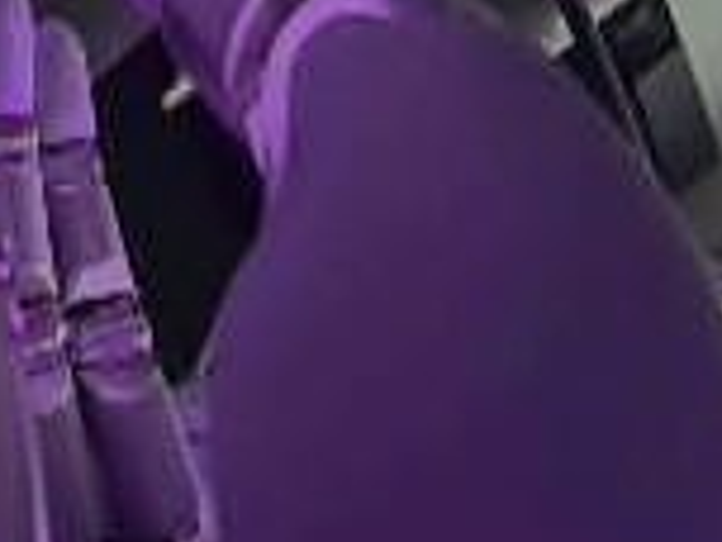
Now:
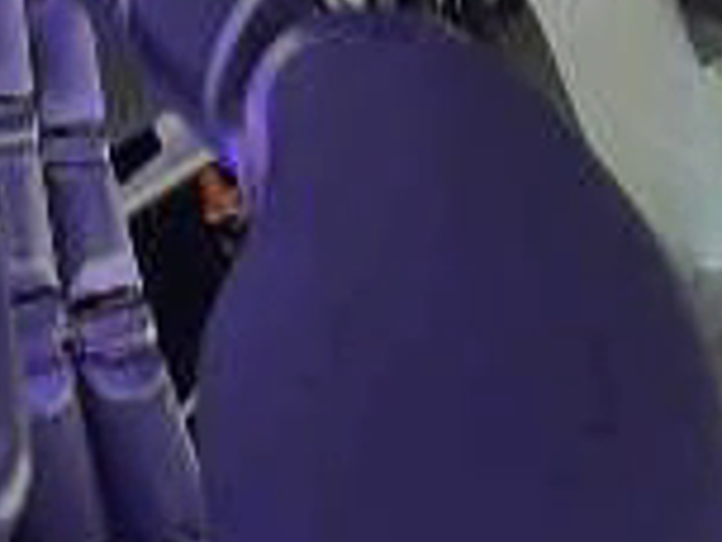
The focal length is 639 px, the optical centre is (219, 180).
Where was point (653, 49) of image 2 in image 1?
out of view
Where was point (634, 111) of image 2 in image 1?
out of view
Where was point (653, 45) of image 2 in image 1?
out of view
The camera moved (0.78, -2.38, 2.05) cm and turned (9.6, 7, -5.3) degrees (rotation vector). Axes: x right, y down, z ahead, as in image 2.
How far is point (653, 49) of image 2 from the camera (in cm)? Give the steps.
Match in image 1: out of view, so can't triangulate
Depth ≈ 259.8 cm
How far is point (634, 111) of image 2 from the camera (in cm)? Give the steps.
Match in image 1: out of view, so can't triangulate
Depth ≈ 262.8 cm
